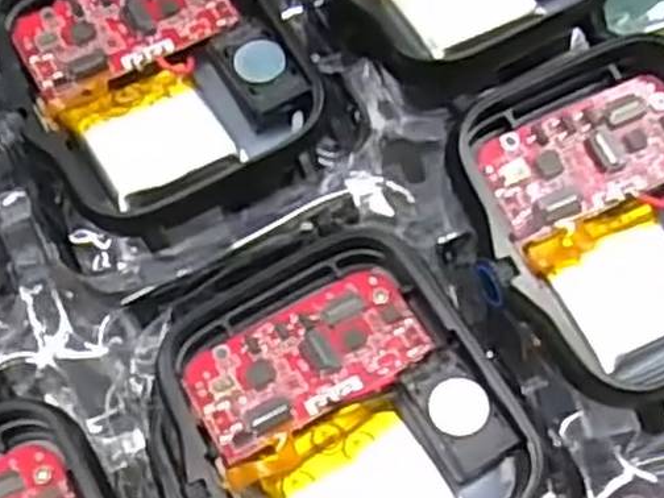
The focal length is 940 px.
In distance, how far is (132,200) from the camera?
0.125m

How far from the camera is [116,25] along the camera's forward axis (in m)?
0.137

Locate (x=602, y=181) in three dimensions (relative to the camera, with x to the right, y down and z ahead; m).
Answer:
(0.035, -0.008, 0.121)

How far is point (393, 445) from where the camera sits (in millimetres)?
115

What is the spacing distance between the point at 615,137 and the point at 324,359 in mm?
48

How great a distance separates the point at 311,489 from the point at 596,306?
42 mm

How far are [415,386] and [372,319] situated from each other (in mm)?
11

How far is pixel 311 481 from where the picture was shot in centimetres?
11.3

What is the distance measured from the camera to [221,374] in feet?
0.387

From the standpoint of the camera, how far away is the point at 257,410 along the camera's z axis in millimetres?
116

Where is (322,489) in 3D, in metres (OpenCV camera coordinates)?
(-0.001, 0.030, 0.113)

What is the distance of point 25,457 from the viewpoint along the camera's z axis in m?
0.114

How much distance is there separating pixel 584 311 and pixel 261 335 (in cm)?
4.1

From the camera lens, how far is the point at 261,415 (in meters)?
0.115

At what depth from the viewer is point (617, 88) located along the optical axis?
0.416 ft

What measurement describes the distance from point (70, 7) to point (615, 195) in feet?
0.264

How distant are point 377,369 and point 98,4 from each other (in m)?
0.067

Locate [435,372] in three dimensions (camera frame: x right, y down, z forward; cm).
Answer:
(1.3, 1.6, 11.7)
